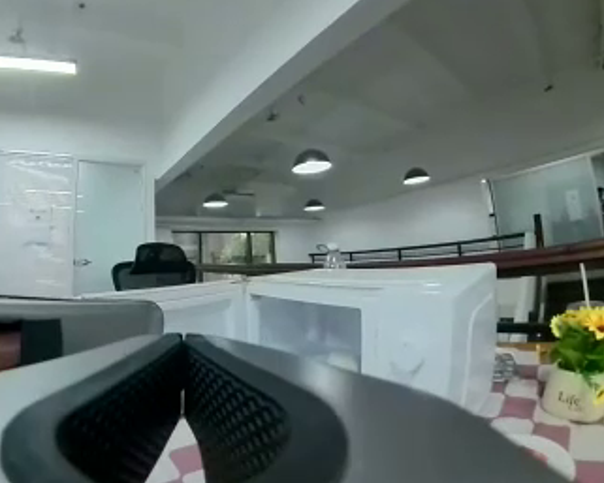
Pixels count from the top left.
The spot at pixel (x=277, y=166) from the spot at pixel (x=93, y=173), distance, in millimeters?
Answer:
That's roughly 3660 millimeters.
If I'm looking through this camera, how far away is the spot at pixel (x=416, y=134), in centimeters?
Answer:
Depth: 519.2 centimeters.
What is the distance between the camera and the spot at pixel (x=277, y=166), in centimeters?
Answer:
The camera is 570.9 centimeters from the spot at pixel (x=277, y=166).
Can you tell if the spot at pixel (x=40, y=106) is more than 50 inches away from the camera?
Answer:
yes
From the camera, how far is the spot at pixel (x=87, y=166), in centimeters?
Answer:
The camera is 274.2 centimeters from the spot at pixel (x=87, y=166).
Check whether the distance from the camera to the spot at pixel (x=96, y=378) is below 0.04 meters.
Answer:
no
